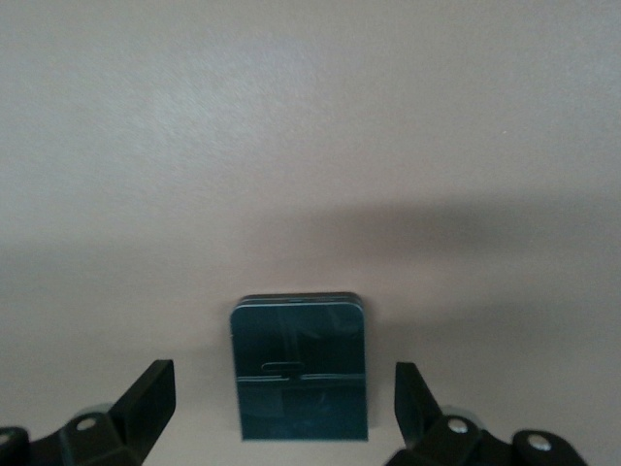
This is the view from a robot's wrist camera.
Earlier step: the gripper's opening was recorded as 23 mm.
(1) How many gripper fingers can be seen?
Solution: Two
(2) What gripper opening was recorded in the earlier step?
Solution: 23 mm
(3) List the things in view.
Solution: Dark glossy phone-like object, gripper fingers, pale surface
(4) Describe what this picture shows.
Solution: A dark, glossy, phone-like rectangle with rounded top corners sits on a pale surface between two black gripper fingers.
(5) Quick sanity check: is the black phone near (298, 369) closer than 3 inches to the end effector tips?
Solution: yes
